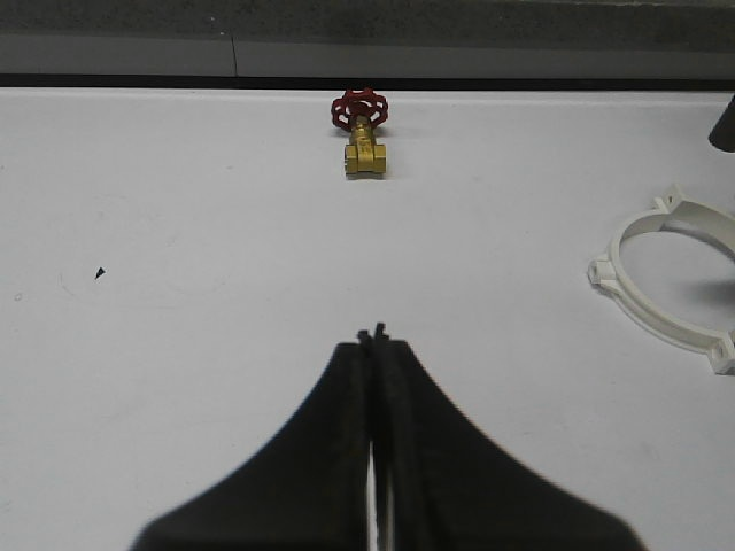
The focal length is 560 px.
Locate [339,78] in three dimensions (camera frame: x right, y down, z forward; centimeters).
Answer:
(-2.9, -17.3, 56.9)

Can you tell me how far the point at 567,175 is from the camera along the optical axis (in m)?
0.503

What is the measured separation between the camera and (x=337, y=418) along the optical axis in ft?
0.294

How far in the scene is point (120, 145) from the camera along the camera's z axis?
0.493 m

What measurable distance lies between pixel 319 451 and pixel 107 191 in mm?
434

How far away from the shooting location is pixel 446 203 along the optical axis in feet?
1.543

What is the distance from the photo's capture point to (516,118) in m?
0.555

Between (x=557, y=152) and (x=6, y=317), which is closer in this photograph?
(x=6, y=317)

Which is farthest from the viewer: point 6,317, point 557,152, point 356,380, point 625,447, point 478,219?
point 557,152

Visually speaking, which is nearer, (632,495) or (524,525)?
(524,525)

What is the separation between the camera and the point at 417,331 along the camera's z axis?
1.262 ft

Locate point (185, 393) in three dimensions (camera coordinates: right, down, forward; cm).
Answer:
(-11.2, 8.7, 34.5)

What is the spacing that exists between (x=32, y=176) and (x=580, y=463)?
0.456m

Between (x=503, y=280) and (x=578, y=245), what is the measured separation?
76 millimetres

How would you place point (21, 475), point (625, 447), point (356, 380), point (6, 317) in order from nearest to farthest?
point (356, 380)
point (21, 475)
point (625, 447)
point (6, 317)

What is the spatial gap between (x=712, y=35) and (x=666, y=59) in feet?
0.142

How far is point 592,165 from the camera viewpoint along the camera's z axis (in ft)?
1.685

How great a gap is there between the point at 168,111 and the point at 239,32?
0.324ft

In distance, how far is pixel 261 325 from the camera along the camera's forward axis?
38.1 cm

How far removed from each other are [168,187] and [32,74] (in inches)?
8.34

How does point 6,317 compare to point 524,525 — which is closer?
point 524,525

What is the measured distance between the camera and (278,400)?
346 millimetres

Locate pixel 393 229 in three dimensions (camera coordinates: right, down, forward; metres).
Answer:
(0.020, -0.017, 0.448)
